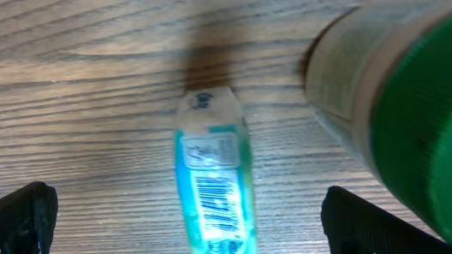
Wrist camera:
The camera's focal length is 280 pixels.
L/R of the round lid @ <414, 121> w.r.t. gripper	right
